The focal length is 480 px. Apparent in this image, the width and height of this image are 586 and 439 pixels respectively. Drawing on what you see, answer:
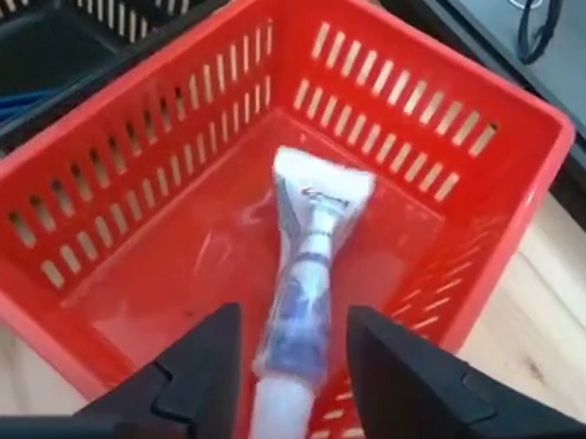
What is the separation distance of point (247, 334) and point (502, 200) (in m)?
0.089

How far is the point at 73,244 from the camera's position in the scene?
142 mm

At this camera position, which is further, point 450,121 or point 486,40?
point 486,40

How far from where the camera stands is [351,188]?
162mm

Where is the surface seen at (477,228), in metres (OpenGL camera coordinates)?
(0.057, -0.003, -0.153)

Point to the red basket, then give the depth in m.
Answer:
(159, 133), 0.153 m

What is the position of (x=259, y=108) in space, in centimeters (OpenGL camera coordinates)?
(-1.4, 4.5, -19.8)

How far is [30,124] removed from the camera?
0.126 m

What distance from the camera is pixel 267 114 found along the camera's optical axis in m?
0.204

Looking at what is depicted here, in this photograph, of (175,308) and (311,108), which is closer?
(175,308)

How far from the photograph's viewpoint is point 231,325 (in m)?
0.090

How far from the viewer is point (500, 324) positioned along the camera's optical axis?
177mm

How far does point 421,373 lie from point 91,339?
0.101 m

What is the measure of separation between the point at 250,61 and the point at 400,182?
0.075 m

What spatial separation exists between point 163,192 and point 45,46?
9.9 centimetres

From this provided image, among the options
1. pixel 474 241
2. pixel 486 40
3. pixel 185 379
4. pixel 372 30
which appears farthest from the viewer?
pixel 486 40

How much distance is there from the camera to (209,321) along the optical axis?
0.300ft

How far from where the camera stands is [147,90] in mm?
140
